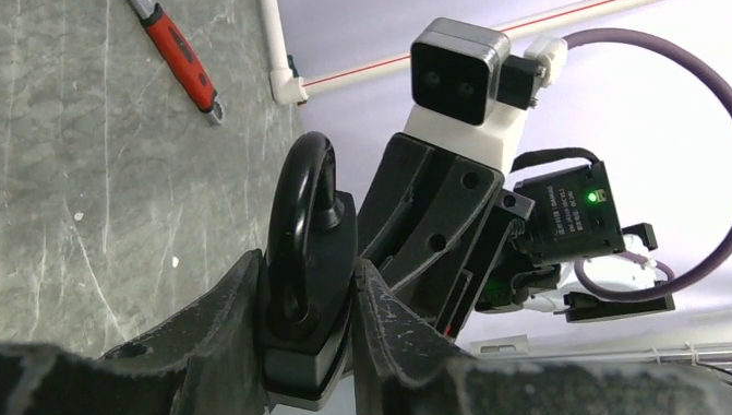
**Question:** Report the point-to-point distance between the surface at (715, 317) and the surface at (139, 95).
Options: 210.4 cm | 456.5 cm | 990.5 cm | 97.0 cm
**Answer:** 97.0 cm

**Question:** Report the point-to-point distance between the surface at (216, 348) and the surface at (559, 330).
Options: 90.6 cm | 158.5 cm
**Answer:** 90.6 cm

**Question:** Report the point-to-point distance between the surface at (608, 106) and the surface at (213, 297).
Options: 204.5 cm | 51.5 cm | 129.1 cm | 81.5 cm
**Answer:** 81.5 cm

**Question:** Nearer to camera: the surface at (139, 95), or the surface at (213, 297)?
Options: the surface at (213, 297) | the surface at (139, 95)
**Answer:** the surface at (213, 297)

